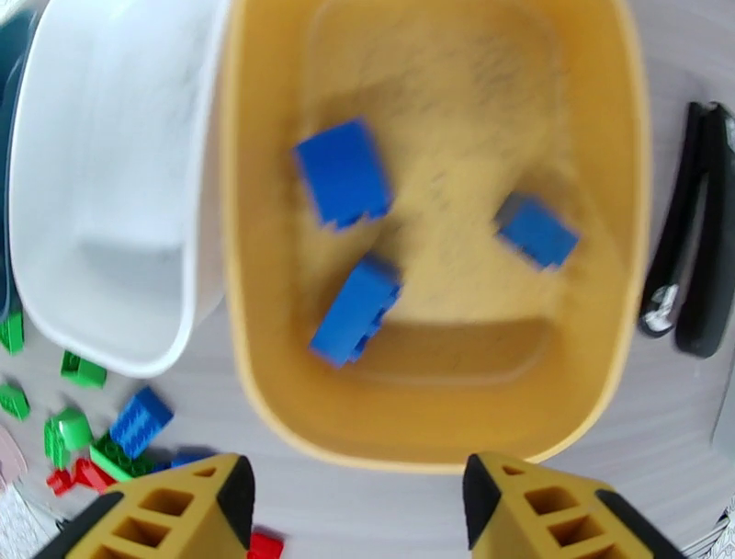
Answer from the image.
<question>How far left or right of the fingertips is the shallow yellow plastic tub at [486, 99]? A rough figure will do.</question>
<answer>Roughly 2 inches right.</answer>
<question>How should the jaws travel relative to themselves to get to the shallow white plastic tub at [116, 251]? A rough figure will do.</question>
<answer>It needs 7 inches left, 0 inches up and 6 inches forward.</answer>
<question>Along the line the hand is pointing, how far ahead of the fingertips does the shallow yellow plastic tub at [486, 99] lie? A rough figure will do.</question>
<answer>The shallow yellow plastic tub at [486, 99]: 5 inches.</answer>
<question>Moving forward 9 inches along where it's aimed, does the hand stay short of the small blue brick at [345, 179]?</question>
<answer>no</answer>
